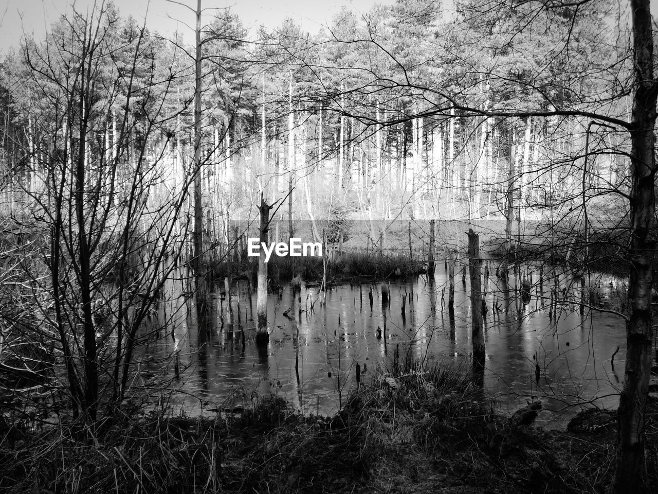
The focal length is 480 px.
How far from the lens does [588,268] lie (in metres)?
2.89

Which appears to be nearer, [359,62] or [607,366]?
[359,62]

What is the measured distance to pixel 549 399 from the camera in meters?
7.02

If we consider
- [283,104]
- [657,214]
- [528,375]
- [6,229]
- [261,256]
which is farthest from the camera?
[261,256]

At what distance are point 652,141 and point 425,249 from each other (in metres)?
21.3

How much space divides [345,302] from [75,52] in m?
12.2

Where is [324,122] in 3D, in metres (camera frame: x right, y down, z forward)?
(-0.03, -0.78, 3.02)

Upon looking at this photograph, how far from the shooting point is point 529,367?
8664mm

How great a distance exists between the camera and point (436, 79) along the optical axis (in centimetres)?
335

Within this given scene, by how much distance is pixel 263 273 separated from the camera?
9914mm

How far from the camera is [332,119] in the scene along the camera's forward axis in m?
3.58

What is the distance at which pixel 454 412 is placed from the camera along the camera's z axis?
209 inches

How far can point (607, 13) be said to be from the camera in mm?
2910

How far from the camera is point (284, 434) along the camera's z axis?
15.8ft

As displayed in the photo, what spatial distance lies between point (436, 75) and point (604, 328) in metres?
10.4

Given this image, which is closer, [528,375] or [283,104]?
[283,104]

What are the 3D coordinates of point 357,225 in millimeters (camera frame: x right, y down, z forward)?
(1845, -1413, 31234)

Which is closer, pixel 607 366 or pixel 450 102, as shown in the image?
pixel 450 102

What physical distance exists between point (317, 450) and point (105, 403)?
2.08 m

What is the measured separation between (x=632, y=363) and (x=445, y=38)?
2.37 m

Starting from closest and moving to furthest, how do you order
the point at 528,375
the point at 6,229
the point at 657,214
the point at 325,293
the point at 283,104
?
1. the point at 283,104
2. the point at 657,214
3. the point at 6,229
4. the point at 528,375
5. the point at 325,293

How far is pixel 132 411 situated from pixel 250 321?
910 centimetres

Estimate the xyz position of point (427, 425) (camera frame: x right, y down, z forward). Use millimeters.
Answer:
(1026, 1847, 5008)
